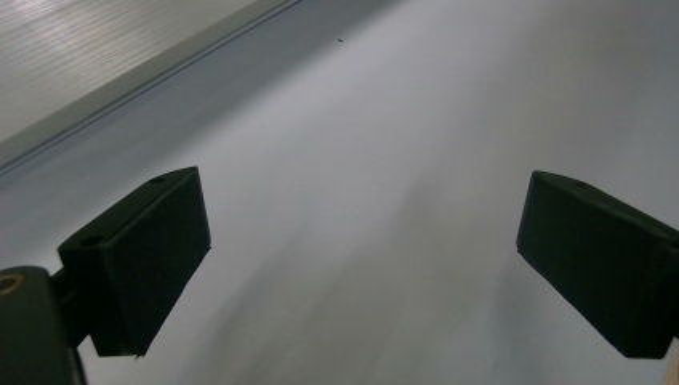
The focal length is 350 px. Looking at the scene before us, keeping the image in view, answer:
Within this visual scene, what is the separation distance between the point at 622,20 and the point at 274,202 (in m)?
0.259

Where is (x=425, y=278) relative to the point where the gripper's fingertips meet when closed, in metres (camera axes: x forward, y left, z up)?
(0.019, -0.022, -0.030)

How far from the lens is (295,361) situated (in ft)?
0.373

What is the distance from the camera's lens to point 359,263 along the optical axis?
0.132m

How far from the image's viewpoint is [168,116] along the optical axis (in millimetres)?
166

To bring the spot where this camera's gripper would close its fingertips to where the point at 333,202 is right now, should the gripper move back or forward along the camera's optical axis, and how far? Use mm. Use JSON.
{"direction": "forward", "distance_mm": 34}

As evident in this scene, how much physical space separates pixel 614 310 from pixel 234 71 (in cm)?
18.2

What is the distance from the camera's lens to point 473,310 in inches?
4.94

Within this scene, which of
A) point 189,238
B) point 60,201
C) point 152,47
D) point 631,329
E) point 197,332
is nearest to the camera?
point 631,329

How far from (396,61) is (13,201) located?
0.618ft

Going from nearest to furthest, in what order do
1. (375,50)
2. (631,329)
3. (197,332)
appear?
(631,329), (197,332), (375,50)

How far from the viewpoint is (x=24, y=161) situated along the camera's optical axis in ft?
0.480

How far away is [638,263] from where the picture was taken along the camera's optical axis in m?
0.064

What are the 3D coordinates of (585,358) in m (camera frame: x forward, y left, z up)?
(0.119, -0.084, -0.057)

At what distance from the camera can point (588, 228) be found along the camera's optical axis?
0.074 m

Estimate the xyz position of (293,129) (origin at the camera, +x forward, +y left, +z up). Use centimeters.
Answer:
(16.5, 2.2, 3.0)

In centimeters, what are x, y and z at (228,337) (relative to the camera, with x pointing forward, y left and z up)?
(11.6, 3.7, -4.9)

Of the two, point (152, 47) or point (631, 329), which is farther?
point (152, 47)

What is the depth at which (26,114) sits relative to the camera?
14.3cm

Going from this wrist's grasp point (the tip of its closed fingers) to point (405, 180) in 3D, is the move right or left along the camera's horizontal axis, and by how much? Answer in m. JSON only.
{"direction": "right", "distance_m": 0.019}

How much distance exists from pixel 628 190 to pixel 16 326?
0.686ft

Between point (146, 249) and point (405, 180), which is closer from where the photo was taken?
point (146, 249)

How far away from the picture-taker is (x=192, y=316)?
119 millimetres

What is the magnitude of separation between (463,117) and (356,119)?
55mm

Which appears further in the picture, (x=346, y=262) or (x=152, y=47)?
(x=152, y=47)

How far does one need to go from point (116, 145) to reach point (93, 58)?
0.045 m

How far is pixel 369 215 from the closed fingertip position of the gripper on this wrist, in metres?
0.033
